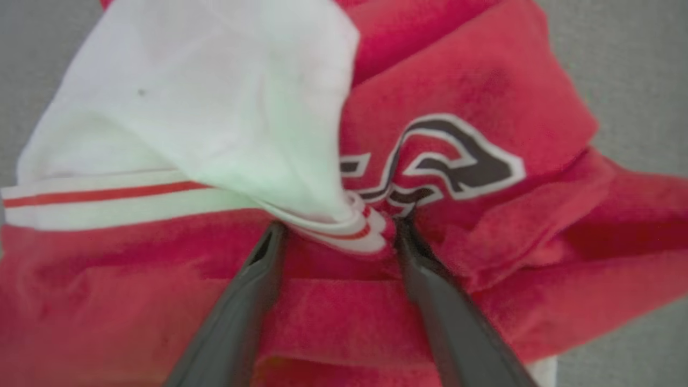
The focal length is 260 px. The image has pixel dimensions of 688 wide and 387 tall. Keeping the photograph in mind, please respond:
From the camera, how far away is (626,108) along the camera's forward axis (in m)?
0.14

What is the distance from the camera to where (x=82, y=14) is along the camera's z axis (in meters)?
0.14

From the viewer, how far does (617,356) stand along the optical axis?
0.13 meters

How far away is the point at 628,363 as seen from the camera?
0.13 metres

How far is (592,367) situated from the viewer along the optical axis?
130 millimetres

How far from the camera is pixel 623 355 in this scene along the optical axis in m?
0.13

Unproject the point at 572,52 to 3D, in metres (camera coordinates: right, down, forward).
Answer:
(0.128, -0.086, 0.139)

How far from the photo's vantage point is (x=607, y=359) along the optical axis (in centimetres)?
13.1

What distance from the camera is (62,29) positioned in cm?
13.6

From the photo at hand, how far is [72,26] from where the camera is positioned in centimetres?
13.5
